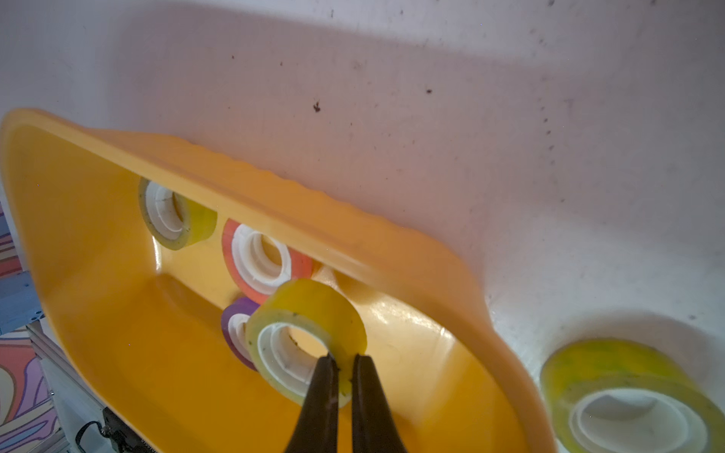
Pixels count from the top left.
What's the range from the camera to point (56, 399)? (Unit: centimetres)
Point (56, 399) sits about 44.4 cm away.
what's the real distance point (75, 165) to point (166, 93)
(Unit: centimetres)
Around 6.0 cm, point to point.
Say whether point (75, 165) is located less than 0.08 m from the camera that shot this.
Nope
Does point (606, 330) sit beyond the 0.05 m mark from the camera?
Yep
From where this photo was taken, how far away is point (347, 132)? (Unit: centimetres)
It's 11.8 cm away.
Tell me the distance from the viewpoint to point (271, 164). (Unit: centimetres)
13.8 cm or so.
